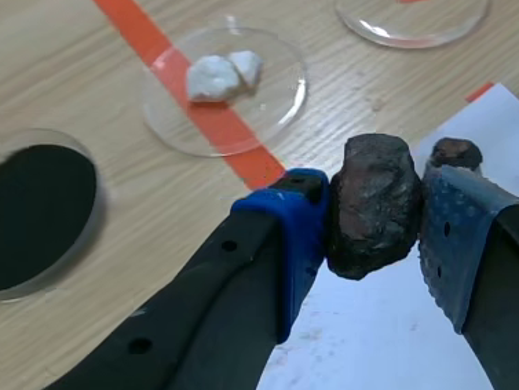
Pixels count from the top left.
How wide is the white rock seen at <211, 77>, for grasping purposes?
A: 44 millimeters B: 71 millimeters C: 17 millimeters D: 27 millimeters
D

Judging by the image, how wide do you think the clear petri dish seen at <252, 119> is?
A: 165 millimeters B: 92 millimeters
B

